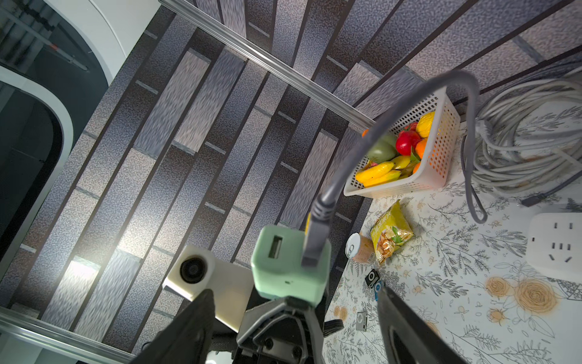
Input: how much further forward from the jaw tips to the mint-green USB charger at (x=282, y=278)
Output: 1.0 centimeters
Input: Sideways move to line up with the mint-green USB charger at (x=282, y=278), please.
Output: Left: 0.7 centimeters
